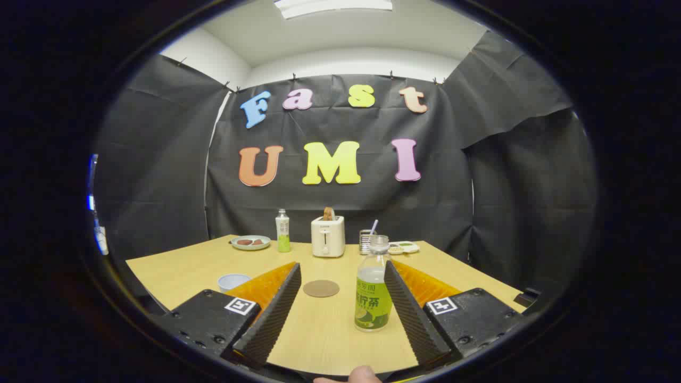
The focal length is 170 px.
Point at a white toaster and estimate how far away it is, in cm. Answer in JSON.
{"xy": [327, 236], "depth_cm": 64.5}
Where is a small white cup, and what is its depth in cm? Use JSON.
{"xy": [233, 282], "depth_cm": 26.4}
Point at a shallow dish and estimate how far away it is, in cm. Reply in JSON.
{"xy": [404, 247], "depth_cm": 69.3}
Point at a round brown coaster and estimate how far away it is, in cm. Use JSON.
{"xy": [321, 288], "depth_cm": 37.3}
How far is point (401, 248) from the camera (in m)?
0.673
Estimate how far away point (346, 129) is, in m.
0.984
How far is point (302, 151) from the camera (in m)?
0.976
